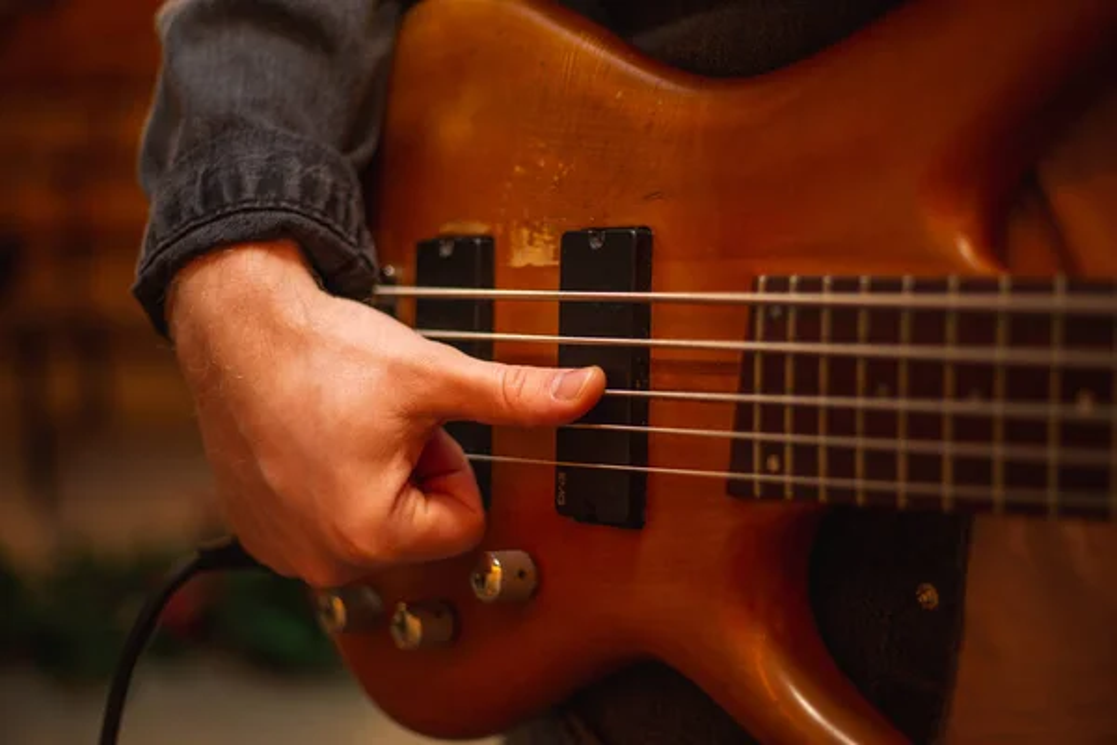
How far does the jacket cuff lie from the point of view of this shot?
The distance from the camera to the jacket cuff is 63.9 cm.

